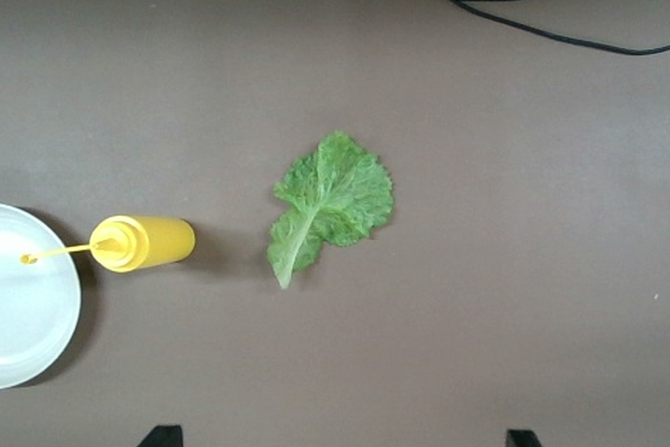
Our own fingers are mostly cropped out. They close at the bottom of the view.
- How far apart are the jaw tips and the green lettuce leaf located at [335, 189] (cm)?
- About 44.2 cm.
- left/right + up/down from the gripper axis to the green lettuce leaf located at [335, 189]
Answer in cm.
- Left by 3.8 cm, then up by 6.6 cm.
